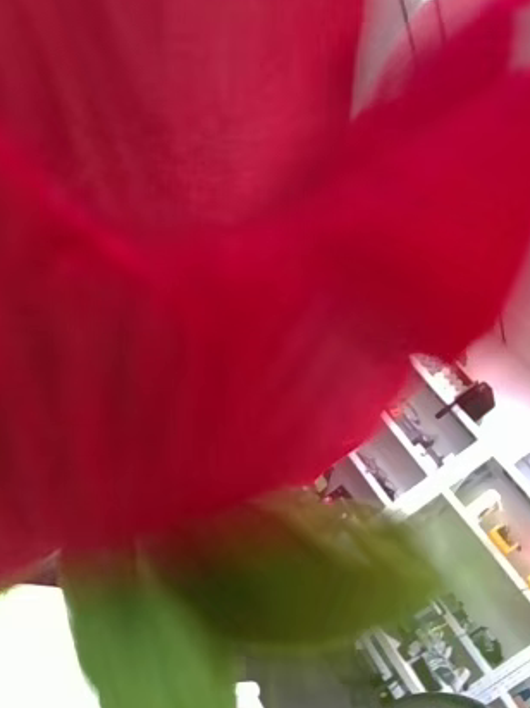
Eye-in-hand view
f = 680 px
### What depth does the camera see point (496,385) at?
476.2 centimetres

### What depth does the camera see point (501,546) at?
445.3 centimetres

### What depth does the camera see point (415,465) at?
474.9 centimetres

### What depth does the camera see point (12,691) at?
57.4 centimetres

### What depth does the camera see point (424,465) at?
471.3 centimetres

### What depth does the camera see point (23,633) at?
64.3 centimetres

